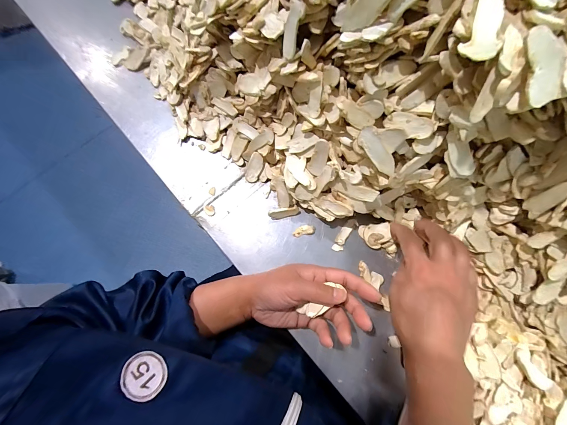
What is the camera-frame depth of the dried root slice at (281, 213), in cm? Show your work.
Edges: (268, 216), (299, 208)
Real size across the line of sight ≈ 4.5 cm
Size in pixels = √((299 − 268)² + (216 − 208)²) = 32 px
Focal length ≈ 260 px
Depth = focal length × real size / size in pixels = 260 × 4.5 / 32 = 36.6 cm
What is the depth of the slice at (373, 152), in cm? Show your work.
Edges: (361, 130), (393, 174)
Real size across the line of sight ≈ 5.9 cm
Size in pixels = √((393 − 361)² + (174 − 130)²) = 54 px
Depth = focal length × real size / size in pixels = 260 × 5.9 / 54 = 28.4 cm
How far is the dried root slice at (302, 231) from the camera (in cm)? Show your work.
Edges: (292, 233), (315, 228)
Real size across the line of sight ≈ 3.3 cm
Size in pixels = √((315 − 292)² + (233 − 228)²) = 24 px
Depth = focal length × real size / size in pixels = 260 × 3.3 / 24 = 35.8 cm
